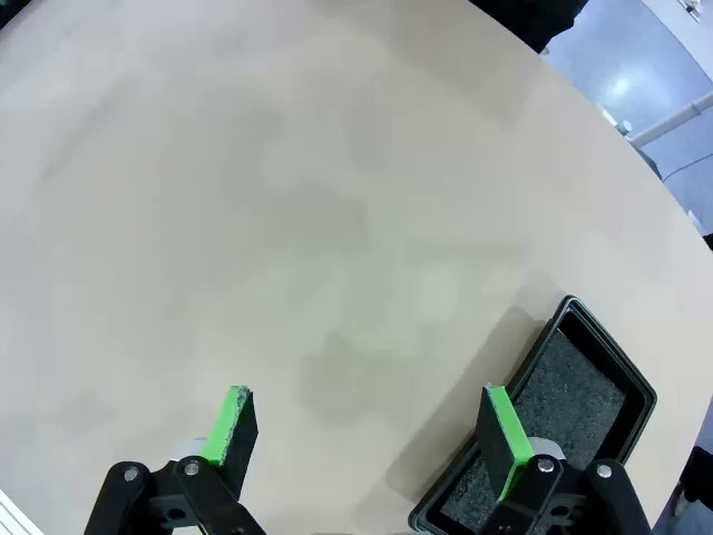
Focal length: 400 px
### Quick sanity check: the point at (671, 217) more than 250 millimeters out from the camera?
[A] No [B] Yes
[B]

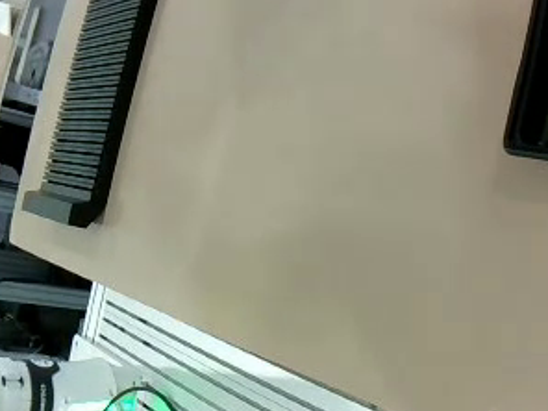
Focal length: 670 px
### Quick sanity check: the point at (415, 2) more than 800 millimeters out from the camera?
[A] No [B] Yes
[A]

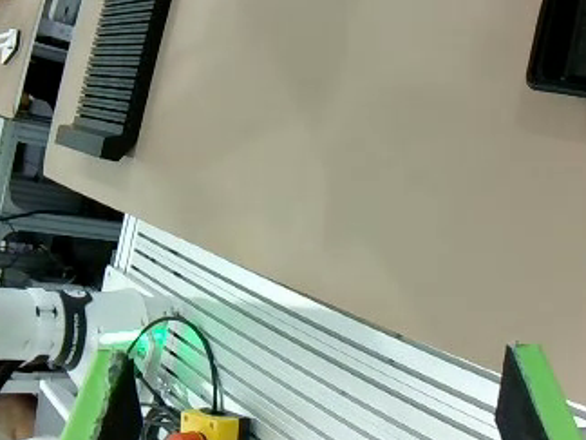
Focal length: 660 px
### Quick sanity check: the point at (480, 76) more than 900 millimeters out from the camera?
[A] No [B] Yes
[A]

